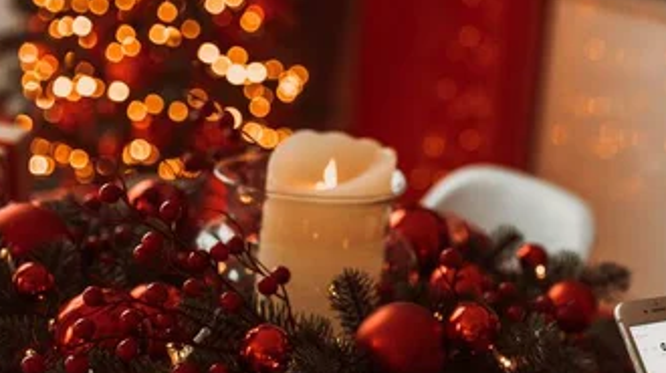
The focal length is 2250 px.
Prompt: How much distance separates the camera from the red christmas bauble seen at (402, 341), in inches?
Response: 58.1 inches.

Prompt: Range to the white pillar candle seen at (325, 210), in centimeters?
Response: 155.5 centimeters.

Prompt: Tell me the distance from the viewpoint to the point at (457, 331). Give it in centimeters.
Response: 150.7 centimeters.

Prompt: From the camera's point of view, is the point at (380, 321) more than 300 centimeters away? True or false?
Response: False.

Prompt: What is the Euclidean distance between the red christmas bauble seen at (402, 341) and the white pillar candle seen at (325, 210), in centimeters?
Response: 13.3 centimeters.

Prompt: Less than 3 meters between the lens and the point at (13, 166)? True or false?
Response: True.

